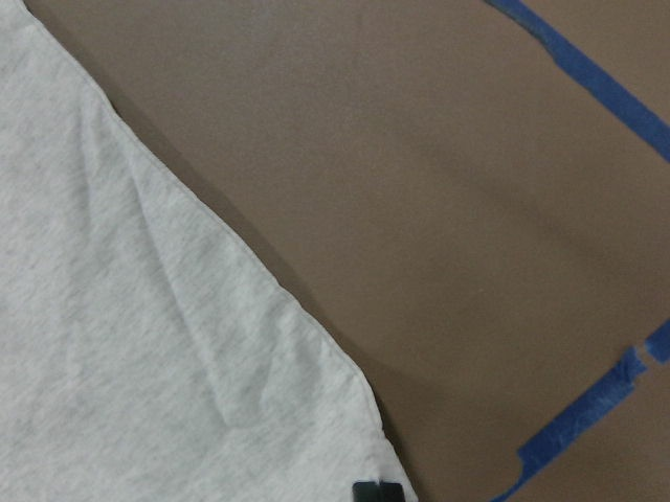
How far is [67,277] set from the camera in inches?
8.84

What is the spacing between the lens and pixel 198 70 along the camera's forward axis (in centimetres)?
22.7

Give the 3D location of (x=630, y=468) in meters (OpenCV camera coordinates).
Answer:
(0.106, 0.078, 0.173)

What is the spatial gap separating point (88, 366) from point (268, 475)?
0.312ft

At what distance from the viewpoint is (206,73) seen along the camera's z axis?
0.740 feet

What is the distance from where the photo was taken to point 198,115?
224mm

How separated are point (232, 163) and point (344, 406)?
115mm

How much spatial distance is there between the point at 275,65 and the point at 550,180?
0.420 ft

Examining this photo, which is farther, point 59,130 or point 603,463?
point 59,130

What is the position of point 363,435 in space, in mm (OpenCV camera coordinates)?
(11, 72, 187)

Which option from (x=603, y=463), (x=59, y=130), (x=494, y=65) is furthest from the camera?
(x=59, y=130)

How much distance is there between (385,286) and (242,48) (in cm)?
12.8

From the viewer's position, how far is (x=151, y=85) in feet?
0.757

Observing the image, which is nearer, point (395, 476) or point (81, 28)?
point (395, 476)

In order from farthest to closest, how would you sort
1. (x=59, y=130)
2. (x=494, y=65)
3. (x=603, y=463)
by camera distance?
1. (x=59, y=130)
2. (x=494, y=65)
3. (x=603, y=463)

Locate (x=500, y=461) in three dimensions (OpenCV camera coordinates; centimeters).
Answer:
(6.2, 8.0, 18.1)

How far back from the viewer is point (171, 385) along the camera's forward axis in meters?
0.208

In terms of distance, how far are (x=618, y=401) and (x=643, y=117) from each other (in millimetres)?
108

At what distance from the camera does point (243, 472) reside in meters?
0.197

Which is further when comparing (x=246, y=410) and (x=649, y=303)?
(x=246, y=410)

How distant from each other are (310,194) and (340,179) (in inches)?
0.57

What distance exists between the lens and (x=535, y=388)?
0.597 ft

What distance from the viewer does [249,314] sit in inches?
8.03
